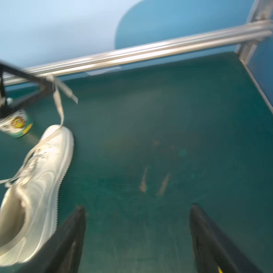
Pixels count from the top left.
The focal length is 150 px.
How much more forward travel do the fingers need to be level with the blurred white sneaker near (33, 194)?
Approx. 143 millimeters.
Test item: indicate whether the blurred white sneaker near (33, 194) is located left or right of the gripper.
Should be left.
